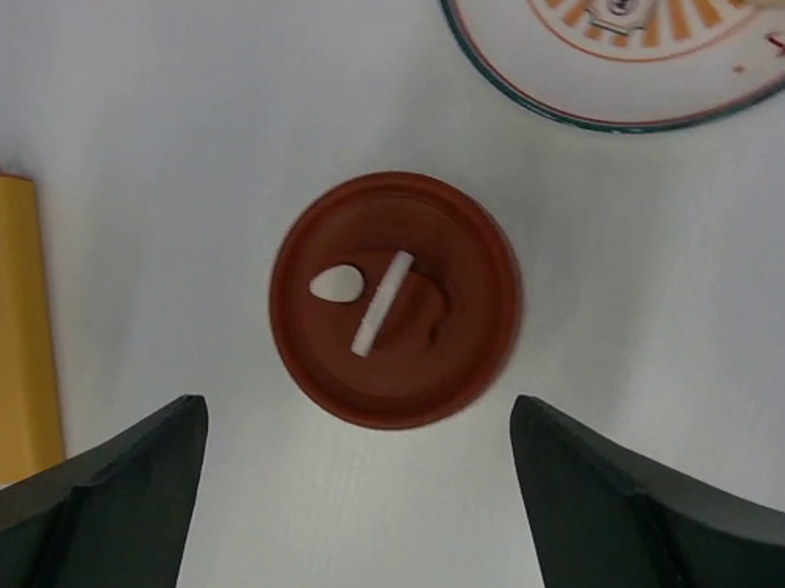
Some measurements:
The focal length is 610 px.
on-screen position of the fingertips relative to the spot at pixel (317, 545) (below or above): above
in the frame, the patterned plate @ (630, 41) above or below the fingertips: above
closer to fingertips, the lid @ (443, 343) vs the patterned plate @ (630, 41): the lid
